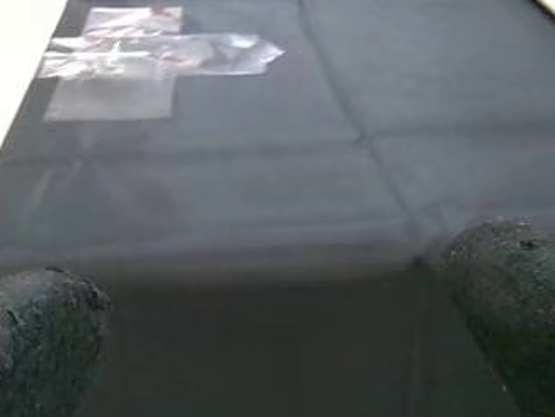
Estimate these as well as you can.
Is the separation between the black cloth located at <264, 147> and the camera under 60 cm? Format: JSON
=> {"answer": true}
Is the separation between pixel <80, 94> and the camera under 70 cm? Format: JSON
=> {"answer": true}
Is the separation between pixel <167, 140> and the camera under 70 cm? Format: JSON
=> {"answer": true}
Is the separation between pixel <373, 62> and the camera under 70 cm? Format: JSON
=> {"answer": true}
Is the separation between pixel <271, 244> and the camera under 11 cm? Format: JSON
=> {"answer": false}
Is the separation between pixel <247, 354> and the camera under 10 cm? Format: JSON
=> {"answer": false}
